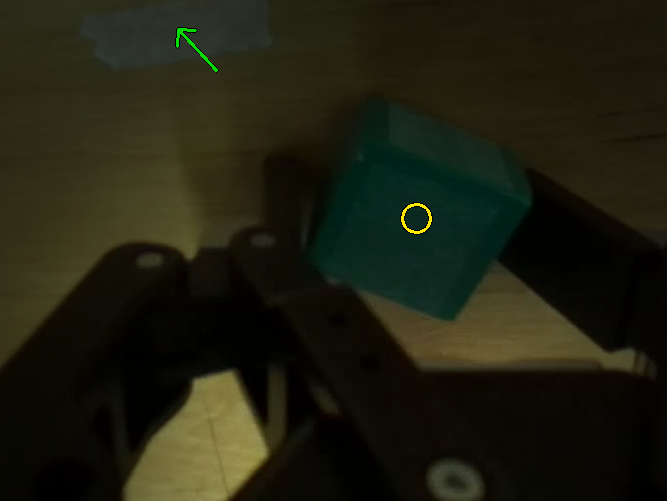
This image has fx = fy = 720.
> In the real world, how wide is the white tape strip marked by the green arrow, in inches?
0.5 inches.
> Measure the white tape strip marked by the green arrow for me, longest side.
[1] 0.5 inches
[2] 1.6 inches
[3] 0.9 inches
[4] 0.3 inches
2
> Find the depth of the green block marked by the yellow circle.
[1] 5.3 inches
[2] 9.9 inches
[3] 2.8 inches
1
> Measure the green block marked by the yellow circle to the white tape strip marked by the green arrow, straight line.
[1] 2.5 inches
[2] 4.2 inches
1
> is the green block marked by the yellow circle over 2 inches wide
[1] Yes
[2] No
2
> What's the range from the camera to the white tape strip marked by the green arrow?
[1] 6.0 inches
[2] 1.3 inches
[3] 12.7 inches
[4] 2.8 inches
1
